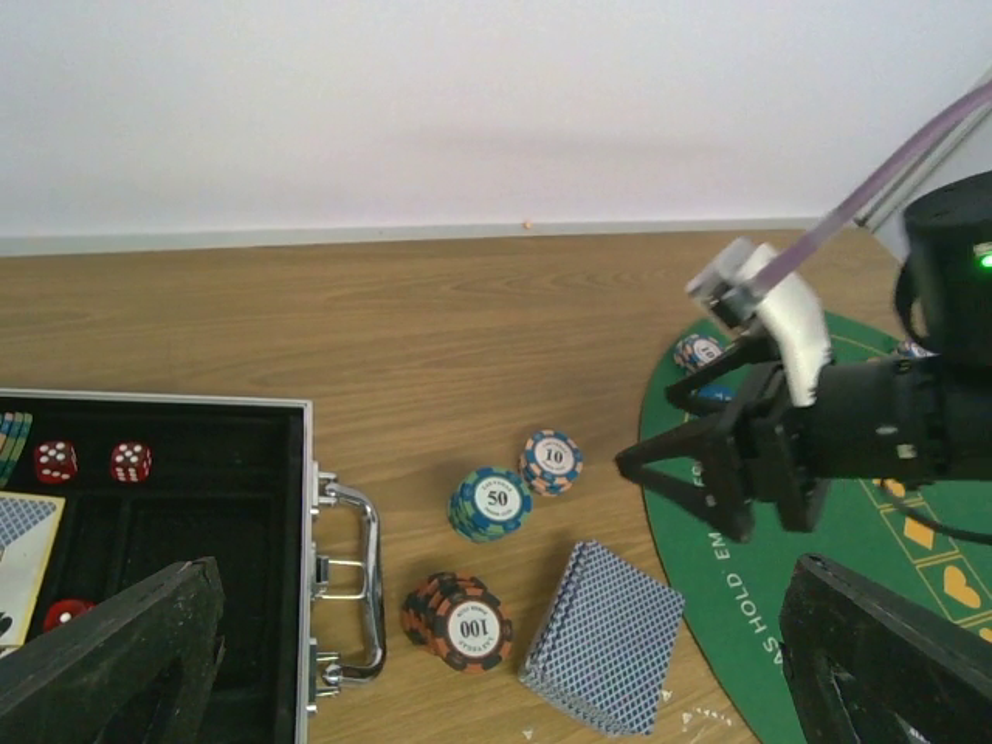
### Estimate the distance from the fingertips to the red die near (x=56, y=465). Give it in centimeters. Number only.
30.9

### Do you know how far the fingertips are from the case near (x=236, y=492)? Give it in centimeters. Number only.
27.4

### Tell me how to nudge the arm so it's aiming right at the chrome handle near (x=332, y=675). Give it in centimeters. Number only. Count right and down as positive.
(-7.5, +17.1)

